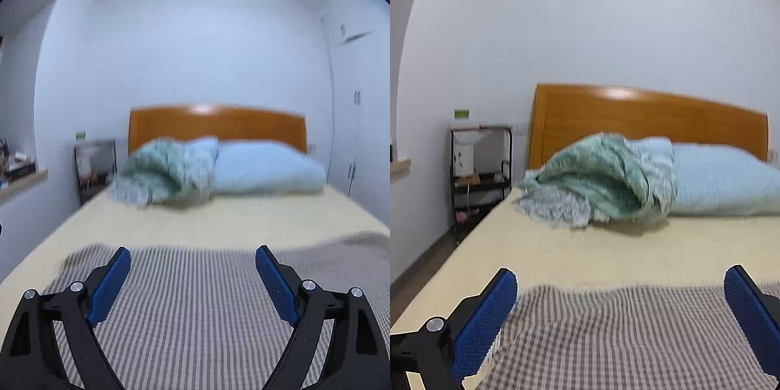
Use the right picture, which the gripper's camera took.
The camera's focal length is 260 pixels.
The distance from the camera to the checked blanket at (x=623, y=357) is thirty-six centimetres.
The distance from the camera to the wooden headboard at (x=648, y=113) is one hundred fifty-six centimetres.
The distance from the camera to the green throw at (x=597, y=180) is eighty-seven centimetres.
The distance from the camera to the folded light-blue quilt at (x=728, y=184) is one hundred two centimetres.
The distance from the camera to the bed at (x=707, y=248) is seventy-seven centimetres.
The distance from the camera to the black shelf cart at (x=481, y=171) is one hundred fifty-five centimetres.
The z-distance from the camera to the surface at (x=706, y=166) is one hundred eight centimetres.
